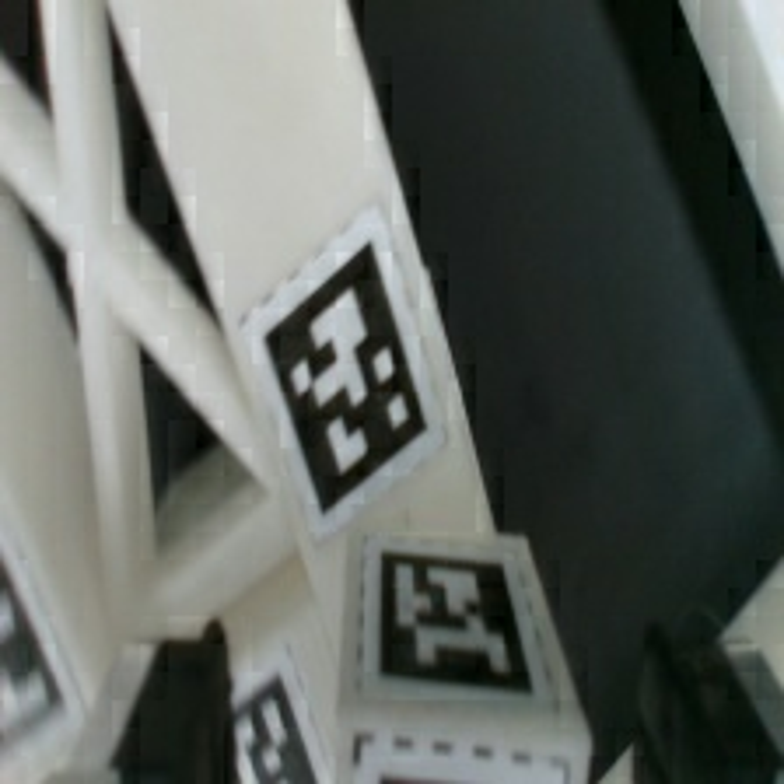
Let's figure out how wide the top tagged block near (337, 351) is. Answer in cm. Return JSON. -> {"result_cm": 2.5}
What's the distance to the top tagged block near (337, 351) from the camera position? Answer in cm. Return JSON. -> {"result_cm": 9.1}
